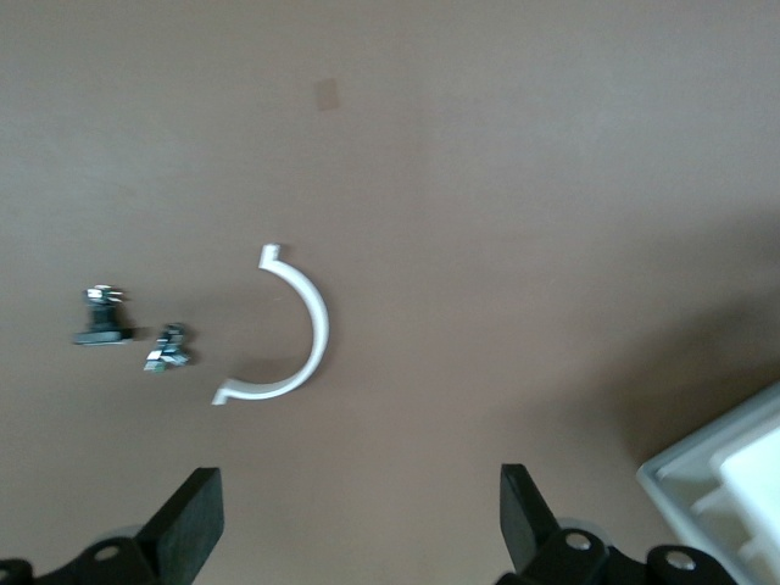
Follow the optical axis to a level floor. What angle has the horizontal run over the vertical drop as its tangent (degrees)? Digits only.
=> 11
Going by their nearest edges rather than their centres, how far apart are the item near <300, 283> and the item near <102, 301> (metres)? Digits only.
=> 0.112
